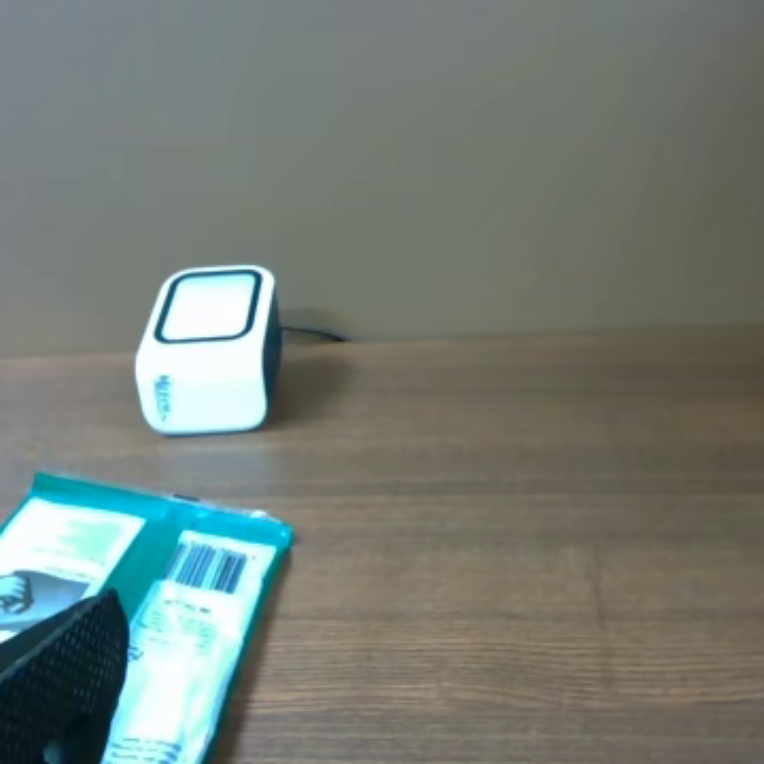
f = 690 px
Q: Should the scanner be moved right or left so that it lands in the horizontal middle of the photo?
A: Right.
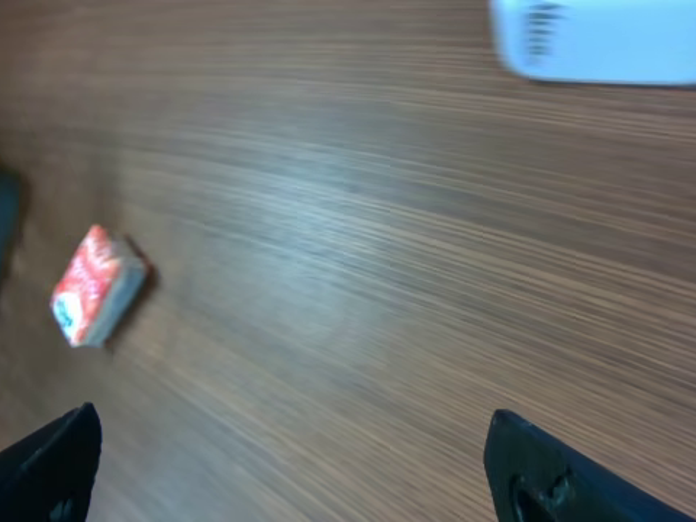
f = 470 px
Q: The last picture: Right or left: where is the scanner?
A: Right.
